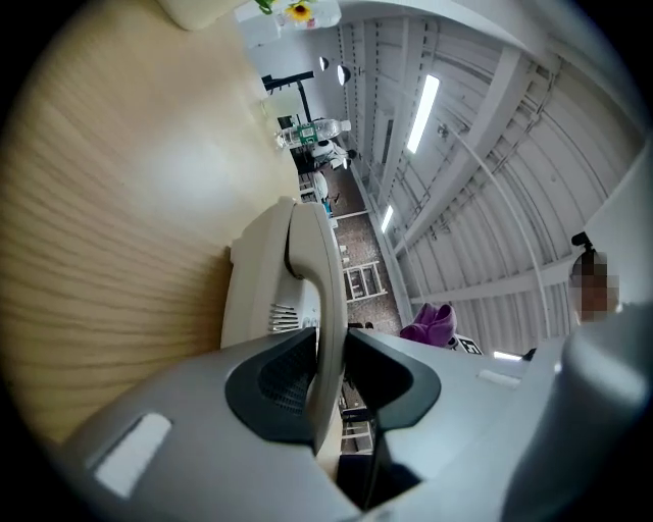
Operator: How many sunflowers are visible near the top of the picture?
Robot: There is one sunflower.
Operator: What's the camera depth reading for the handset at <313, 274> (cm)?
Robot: 10
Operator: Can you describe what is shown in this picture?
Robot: A fisheye view shows a grey gripper with black fingers around a cream plastic handset by a light wooden surface, with a clear bottle and a large white-ceilinged room beyond.
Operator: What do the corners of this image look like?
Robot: The corners are dark, as the wide-angle lens leaves a black border around the round view.
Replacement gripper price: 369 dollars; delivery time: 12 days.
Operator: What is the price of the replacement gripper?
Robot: The replacement gripper costs 369 dollars.
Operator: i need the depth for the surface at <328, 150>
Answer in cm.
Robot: 229
